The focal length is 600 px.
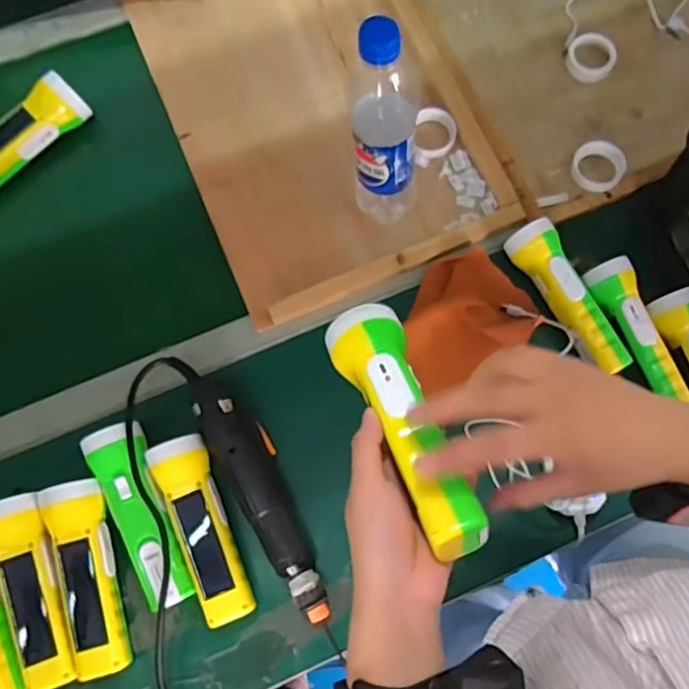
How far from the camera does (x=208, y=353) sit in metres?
0.632

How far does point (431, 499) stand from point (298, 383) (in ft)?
1.134

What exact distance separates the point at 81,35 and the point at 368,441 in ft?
2.204

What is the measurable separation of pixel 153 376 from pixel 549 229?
0.422 metres

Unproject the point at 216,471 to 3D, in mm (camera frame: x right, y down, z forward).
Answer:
(-118, 120, 573)

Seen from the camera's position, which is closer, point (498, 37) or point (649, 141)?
point (649, 141)

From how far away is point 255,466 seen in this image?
0.566 m

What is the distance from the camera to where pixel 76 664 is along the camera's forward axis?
1.760 feet

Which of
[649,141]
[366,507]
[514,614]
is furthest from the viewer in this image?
[649,141]

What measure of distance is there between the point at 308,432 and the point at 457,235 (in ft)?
0.851

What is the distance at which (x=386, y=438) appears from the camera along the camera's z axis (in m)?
0.352

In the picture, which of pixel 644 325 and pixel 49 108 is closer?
pixel 644 325

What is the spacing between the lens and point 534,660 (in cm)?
33.7

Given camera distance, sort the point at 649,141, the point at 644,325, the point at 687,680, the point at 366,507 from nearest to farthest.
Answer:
1. the point at 687,680
2. the point at 366,507
3. the point at 644,325
4. the point at 649,141

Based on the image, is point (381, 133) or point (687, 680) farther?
point (381, 133)

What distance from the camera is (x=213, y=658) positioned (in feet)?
1.810

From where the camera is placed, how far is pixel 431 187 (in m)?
0.660

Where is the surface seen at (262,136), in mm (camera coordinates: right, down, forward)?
(-89, -232, 696)

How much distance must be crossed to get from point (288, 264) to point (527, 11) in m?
0.422

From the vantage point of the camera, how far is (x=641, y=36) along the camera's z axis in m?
0.696

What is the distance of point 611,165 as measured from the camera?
0.630 m

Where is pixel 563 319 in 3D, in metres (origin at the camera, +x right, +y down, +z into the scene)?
(0.218, -0.025, 0.583)

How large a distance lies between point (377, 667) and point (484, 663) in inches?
2.19
